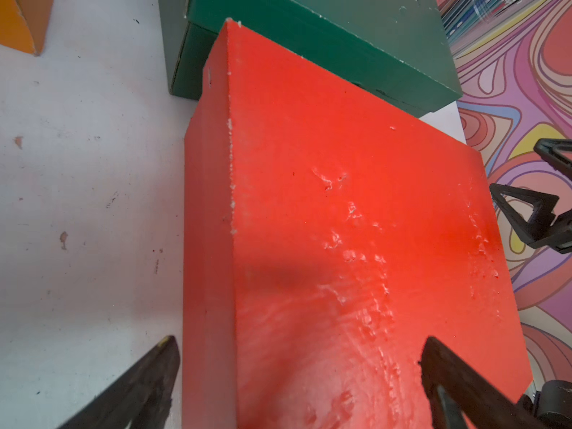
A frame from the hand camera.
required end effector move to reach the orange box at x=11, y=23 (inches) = left: 6.6 / up: 4.6 / forward: 4.5
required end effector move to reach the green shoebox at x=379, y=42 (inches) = right: 2.8 / up: 4.6 / forward: 7.2
